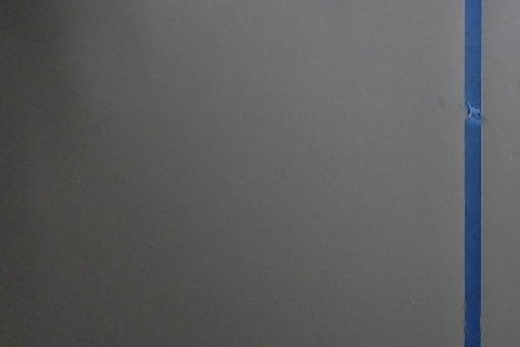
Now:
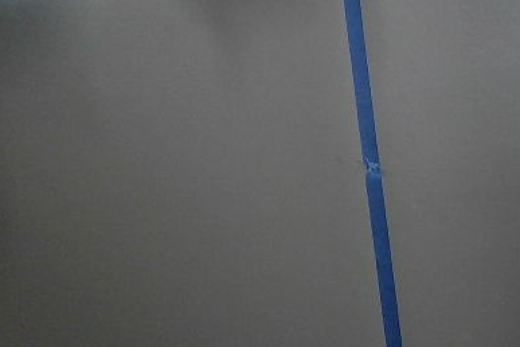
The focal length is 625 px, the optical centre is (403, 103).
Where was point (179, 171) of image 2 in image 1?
[276, 92]
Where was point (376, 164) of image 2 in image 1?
[478, 110]
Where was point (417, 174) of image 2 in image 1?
[518, 125]
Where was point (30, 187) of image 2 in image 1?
[126, 90]
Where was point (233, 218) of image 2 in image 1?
[325, 146]
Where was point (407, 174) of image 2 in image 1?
[508, 123]
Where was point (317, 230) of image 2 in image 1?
[409, 169]
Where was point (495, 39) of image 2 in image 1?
out of view
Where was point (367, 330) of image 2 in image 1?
[447, 275]
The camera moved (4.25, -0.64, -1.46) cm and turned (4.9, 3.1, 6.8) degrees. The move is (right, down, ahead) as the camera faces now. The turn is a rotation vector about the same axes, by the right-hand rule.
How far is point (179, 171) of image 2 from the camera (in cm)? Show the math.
Match in image 1: (276, 92)
Lens distortion: small
Corrected for the turn = (276, 92) rotated by (-4.9, -3.1, -6.8) degrees = (243, 163)
Shift in x = 243 - 179 = 64 px
Pixels from centre = 243 - 403 = -160 px
Depth = (focal length * move right - pixels from centre * move ahead) / shift = (625 * 4.25 - (-160) * (-1.46)) / 64 = (2656.25 - 233.6) / 64 = 2422.65 / 64 = 37.9 cm
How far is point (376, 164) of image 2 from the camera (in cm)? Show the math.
Match in image 1: (478, 110)
Lens distortion: small
Corrected for the turn = (478, 110) rotated by (-4.9, -3.1, -6.8) degrees = (448, 156)
Shift in x = 448 - 376 = 72 px
Pixels from centre = 448 - 403 = 45 px
Depth = (focal length * move right - pixels from centre * move ahead) / shift = (625 * 4.25 - 45 * (-1.46)) / 72 = (2656.25 - (-65.7)) / 72 = 2721.95 / 72 = 37.8 cm
